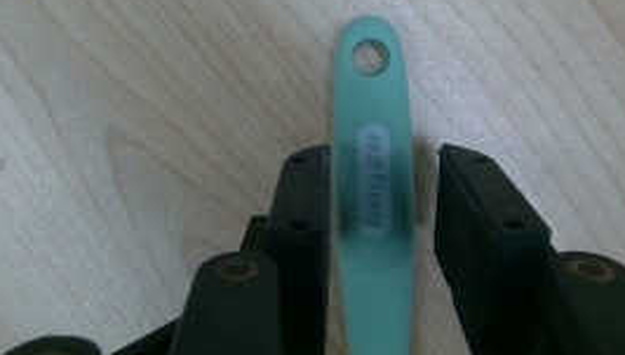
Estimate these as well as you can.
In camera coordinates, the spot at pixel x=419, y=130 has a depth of 11.2 cm.
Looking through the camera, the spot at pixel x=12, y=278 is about 12.6 cm away.
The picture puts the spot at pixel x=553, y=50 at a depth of 11.3 cm.
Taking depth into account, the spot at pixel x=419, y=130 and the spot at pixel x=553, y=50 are 3.7 cm apart.
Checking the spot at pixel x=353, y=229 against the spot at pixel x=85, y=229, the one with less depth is the spot at pixel x=353, y=229.
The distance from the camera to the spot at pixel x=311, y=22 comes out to 11.3 cm.
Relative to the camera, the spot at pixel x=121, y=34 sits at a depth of 11.5 cm.
